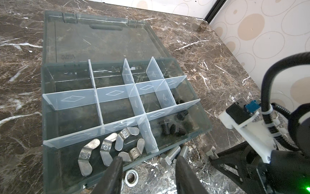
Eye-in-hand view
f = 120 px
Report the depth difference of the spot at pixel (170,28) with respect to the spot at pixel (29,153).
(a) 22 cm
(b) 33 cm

b

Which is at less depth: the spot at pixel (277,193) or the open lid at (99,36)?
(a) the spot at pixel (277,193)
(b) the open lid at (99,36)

a

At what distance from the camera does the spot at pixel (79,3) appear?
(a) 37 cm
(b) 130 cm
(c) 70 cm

a

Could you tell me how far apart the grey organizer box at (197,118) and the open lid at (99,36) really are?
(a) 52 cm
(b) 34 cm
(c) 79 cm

b

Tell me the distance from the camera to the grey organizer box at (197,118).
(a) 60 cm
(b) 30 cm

b

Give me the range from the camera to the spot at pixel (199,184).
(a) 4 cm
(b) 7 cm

b

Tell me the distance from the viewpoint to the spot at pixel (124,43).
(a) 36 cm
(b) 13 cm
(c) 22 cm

a

